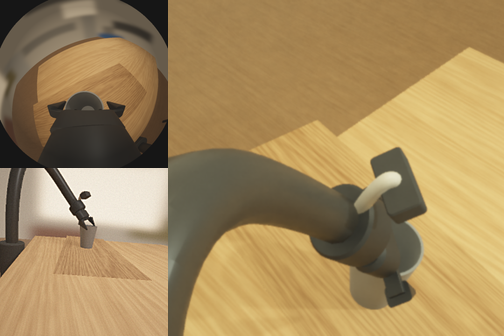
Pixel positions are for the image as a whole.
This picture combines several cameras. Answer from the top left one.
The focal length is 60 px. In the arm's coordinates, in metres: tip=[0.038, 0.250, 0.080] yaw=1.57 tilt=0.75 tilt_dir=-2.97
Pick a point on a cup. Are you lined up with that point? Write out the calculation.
Cup: pixel (84, 101)
Spot straight below the gripper: (89, 108)
Gap right in the picture ≈ -0.012 m
Gap up in the picture ≈ 0.015 m
Picture right, in the arm's axes = (cos(yaw), sin(yaw)) = (cos(1.57), sin(1.57)) = (0.001, 1.000)
Picture up, in the arm's axes = (-sin(yaw), cos(yaw)) = (-1.000, 0.001)
Move = gap right × picture right + gap up × picture up = -0.012 × (0.001, 1.000) + 0.015 × (-1.000, 0.001) = (-0.015, -0.012) m
Goal = tip + move = (0.038, 0.250) + (-0.015, -0.012) = (0.023, 0.238) m
Distance to move = √((-0.015)² + (-0.012)²) = 0.019 m
Lined up (within 0.02 m)? 0.019 < 0.02, so yes
